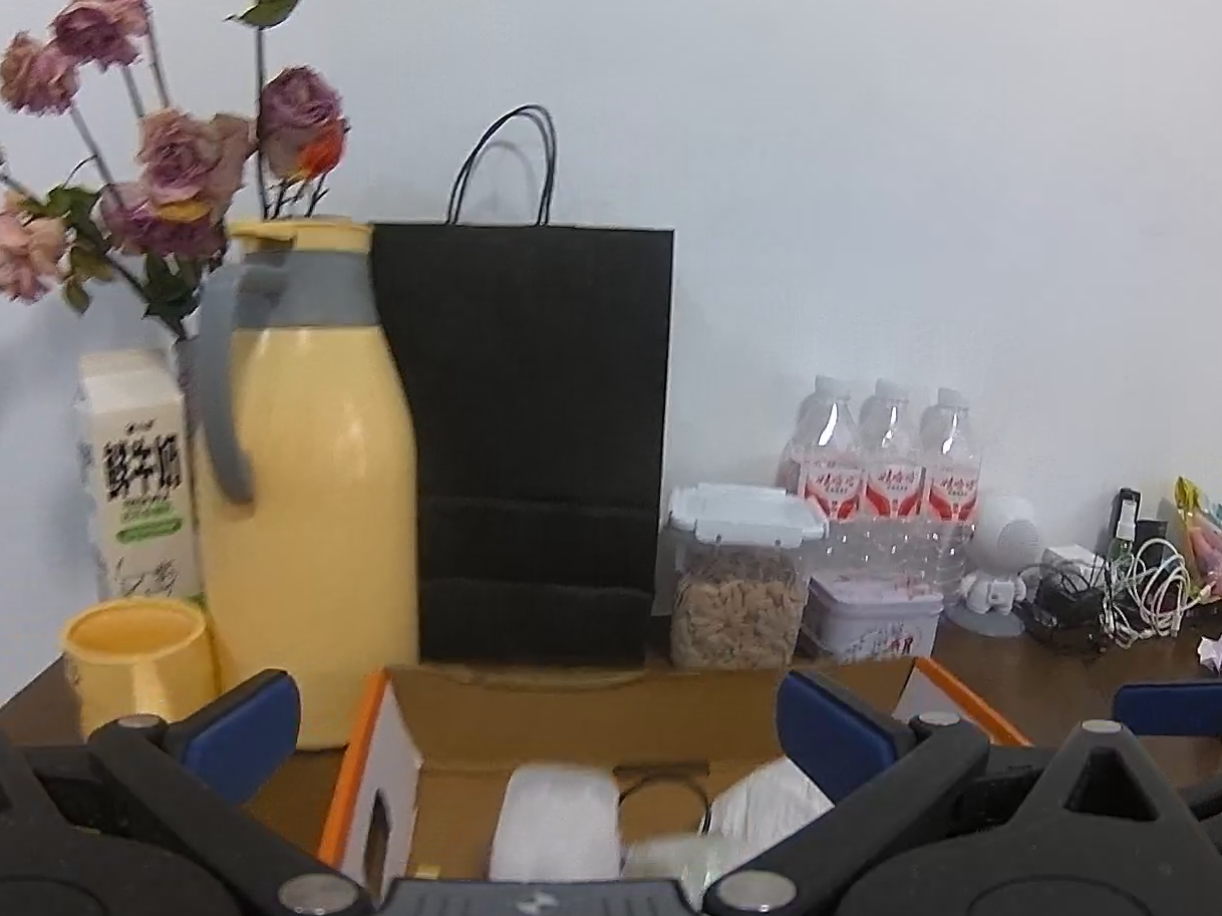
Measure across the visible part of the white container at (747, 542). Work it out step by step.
Real size: about 10.0 cm
Edges: (678, 575), (810, 575)
Size in pixels = 810 - 678 = 132 px
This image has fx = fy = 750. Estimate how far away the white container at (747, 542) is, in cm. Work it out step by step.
Depth = focal length * real size / size in pixels = 750 * 10.0 / 132 = 56.8 cm
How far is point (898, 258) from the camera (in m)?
0.612
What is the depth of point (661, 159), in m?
0.595
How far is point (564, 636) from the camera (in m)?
0.561
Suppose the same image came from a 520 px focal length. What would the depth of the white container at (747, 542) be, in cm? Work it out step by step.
Depth = focal length * real size / size in pixels = 520 * 10.0 / 132 = 39.4 cm
